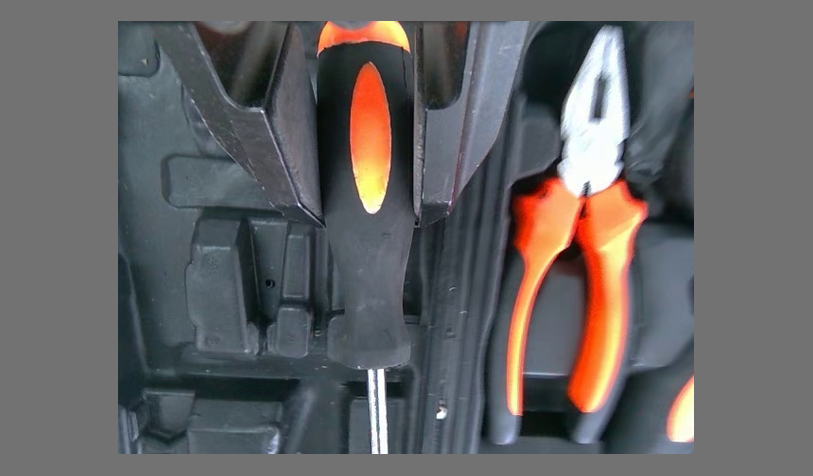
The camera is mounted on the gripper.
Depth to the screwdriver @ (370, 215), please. 78 millimeters
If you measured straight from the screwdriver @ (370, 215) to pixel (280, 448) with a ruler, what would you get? 120 millimeters
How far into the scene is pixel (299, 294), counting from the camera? 131 millimeters
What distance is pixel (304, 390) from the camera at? 153 millimeters
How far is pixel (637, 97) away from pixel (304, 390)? 162 millimeters
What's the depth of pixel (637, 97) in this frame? 118 millimeters
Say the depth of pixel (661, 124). 121 millimeters
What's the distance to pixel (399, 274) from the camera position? 87 millimeters
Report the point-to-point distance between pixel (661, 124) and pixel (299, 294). 134 millimeters
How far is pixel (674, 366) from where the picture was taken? 140 millimeters
